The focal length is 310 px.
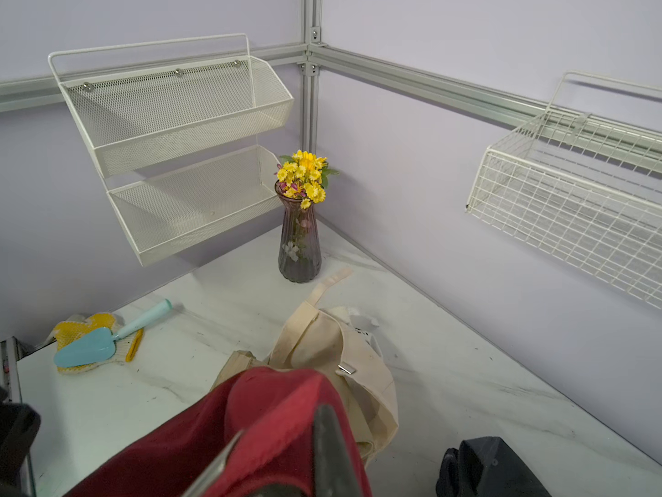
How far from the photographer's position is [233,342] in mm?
583

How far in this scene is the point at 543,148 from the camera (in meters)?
0.45

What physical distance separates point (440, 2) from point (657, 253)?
428 millimetres

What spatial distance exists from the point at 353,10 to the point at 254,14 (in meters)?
0.19

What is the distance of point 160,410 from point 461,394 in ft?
1.68

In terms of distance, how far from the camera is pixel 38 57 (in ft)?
1.30

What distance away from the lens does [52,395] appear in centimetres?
48.3

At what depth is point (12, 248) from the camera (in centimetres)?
47.8

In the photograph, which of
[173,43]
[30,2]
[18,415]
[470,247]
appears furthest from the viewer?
[470,247]

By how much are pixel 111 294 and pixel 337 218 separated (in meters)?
0.58

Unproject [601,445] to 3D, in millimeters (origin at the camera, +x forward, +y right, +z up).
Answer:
(511, 419, -286)

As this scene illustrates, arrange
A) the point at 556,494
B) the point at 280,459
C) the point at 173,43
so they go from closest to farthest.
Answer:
the point at 280,459 < the point at 556,494 < the point at 173,43

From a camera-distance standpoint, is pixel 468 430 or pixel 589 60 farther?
pixel 468 430

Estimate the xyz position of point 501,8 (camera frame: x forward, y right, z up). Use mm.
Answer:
(424, 224, 296)

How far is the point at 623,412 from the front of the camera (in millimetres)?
522

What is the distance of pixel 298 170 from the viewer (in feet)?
1.83

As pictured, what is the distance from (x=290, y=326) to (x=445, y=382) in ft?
0.98

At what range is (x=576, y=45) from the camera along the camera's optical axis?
38.7 cm

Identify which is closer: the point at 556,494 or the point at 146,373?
the point at 556,494

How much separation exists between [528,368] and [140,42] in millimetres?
873

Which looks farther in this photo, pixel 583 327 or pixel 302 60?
pixel 302 60

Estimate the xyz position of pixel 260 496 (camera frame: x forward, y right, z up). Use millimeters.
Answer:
(61, -15, -47)

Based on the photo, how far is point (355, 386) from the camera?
0.42m
